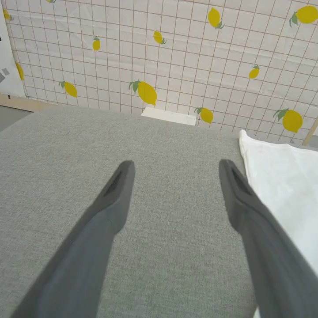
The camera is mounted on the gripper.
1. For the spot at <51, 212> and the spot at <209, 76>, whose distance to the camera is larger?
the spot at <209, 76>
2. whether the spot at <167, 223> is farther from the viewer than the lemon-patterned tiled panel @ <173, 58>
Reply YES or NO.
NO
3. What's the depth to the spot at <10, 86>?
about 100.8 centimeters
4. what is distance between the lemon-patterned tiled panel @ <173, 58> and the spot at <234, 262>
about 75.6 centimeters
5. The spot at <234, 262> vs the spot at <49, 181>, which is nearer the lens?
the spot at <234, 262>
6. Need depth of the spot at <304, 186> from the camera.
about 27.8 centimeters
7. Length of the straight line joining the spot at <304, 186> and the spot at <10, 86>?
about 120.3 centimeters
8. how far apart the spot at <209, 76> and the spot at <167, 223>
about 71.5 centimeters
